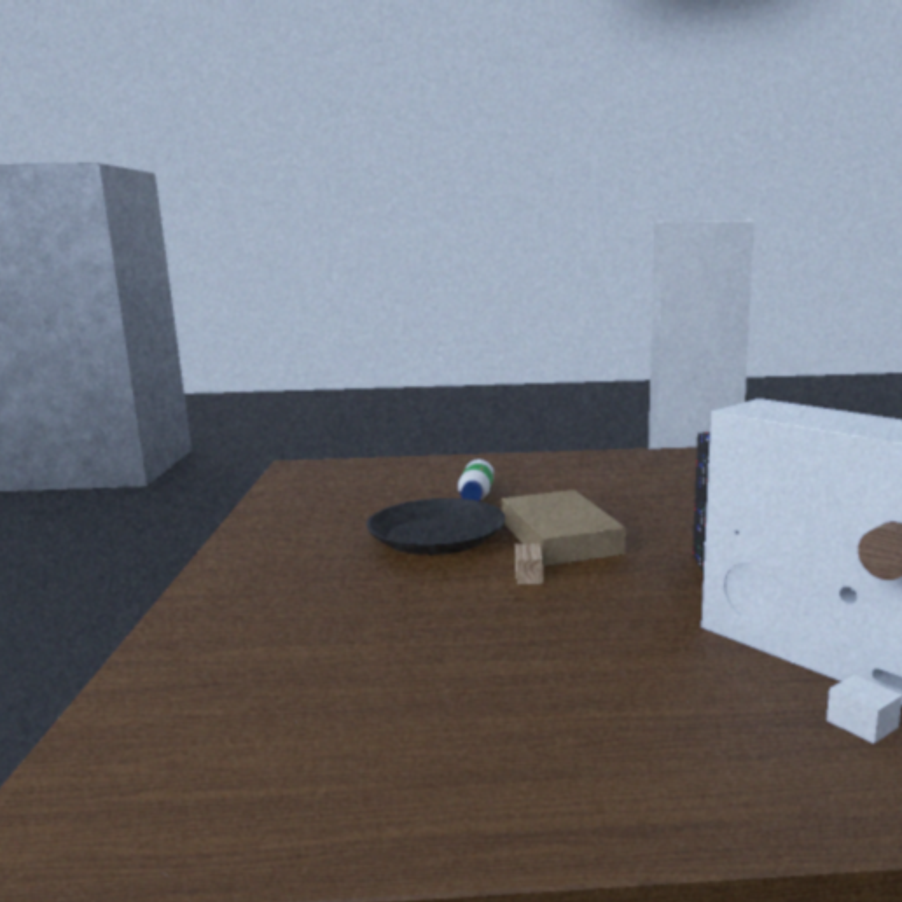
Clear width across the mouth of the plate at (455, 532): 16.3 cm
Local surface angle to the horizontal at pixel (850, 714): 90°
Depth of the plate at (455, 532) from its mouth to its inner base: 2.0 cm
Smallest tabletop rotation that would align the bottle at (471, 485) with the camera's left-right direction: 81°
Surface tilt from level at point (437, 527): 0°
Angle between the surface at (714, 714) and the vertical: 90°
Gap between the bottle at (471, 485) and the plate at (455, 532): 2.7 cm
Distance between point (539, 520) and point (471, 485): 17.4 cm
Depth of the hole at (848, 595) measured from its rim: 2.1 cm
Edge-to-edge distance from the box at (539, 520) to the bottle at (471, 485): 6.8 cm
